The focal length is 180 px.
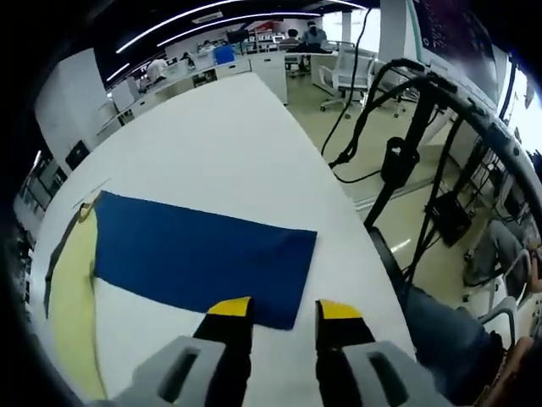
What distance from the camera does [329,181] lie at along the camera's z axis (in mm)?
189

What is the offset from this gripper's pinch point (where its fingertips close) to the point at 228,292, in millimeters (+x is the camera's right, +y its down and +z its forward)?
(-54, 6, 4)

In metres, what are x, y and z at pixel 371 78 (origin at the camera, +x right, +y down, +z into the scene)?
(1.079, -1.650, 1.437)

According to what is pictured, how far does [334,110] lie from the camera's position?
1868 mm

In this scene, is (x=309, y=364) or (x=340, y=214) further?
(x=340, y=214)

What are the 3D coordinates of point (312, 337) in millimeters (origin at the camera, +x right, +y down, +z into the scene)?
(23, 87, 107)

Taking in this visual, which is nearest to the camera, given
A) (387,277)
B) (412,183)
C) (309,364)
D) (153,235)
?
(309,364)

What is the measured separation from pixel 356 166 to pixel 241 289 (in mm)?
1391

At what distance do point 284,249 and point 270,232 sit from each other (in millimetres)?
21

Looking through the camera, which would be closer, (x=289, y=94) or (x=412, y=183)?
(x=412, y=183)

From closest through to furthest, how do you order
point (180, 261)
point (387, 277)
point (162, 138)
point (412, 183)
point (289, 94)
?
point (387, 277), point (180, 261), point (162, 138), point (412, 183), point (289, 94)

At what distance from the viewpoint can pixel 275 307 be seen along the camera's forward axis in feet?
0.402

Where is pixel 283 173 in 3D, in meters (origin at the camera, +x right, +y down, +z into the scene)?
(0.003, -0.050, 0.201)

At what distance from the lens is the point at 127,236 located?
0.570 feet

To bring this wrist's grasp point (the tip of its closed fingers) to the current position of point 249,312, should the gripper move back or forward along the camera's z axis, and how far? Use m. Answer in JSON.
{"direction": "back", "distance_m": 0.041}

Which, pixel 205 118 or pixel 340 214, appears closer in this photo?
pixel 340 214

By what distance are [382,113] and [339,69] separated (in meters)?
0.940

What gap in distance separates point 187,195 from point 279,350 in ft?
0.635

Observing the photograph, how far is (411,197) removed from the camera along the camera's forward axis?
3.575ft

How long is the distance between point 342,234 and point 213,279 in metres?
0.119

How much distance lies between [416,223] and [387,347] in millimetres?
1285

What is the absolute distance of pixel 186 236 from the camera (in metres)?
0.165

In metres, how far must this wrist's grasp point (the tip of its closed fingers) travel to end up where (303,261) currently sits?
0.025

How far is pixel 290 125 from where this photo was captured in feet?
0.881

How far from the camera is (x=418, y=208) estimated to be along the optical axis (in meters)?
1.032

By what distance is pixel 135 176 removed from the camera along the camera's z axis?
0.820 feet

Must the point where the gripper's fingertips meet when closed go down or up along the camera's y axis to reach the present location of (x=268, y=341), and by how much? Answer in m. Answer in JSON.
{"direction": "down", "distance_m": 0.035}
